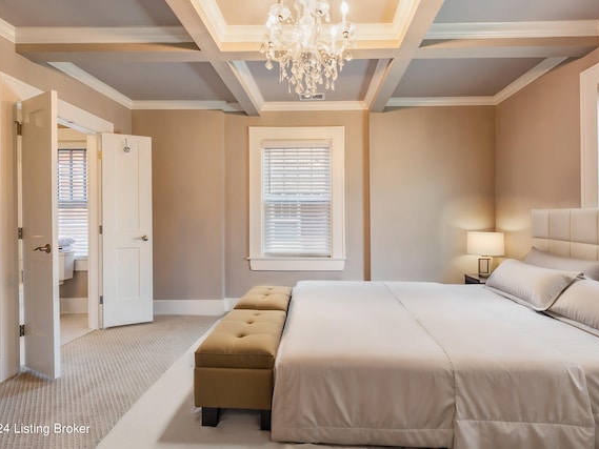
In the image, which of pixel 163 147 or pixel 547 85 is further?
pixel 163 147

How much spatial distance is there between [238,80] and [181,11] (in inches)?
41.3

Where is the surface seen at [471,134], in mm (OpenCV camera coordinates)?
(2159, -1139, 3978)

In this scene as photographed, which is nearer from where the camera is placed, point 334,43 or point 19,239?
point 334,43

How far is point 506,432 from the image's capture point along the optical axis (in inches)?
55.9

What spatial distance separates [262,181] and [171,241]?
4.62 feet

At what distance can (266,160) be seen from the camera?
4236 mm

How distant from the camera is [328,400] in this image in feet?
5.03

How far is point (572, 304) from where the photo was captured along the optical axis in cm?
193

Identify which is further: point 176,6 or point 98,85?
point 98,85

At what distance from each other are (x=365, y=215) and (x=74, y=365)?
131 inches

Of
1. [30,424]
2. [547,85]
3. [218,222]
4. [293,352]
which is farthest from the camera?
[218,222]

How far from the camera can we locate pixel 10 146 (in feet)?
8.45

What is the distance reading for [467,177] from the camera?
3.99 metres

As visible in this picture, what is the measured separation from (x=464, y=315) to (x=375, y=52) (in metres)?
2.11

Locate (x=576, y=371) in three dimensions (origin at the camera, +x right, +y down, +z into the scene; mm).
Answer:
(1236, 657, 1399)

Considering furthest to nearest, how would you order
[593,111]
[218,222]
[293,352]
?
[218,222] > [593,111] > [293,352]

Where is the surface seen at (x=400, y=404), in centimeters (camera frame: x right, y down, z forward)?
(47, 84, 149)

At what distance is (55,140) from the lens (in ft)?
8.03

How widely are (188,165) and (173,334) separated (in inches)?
81.2

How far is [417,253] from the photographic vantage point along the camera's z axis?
4.03 metres

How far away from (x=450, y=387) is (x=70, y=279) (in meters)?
4.60

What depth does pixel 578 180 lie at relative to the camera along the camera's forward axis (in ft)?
8.64
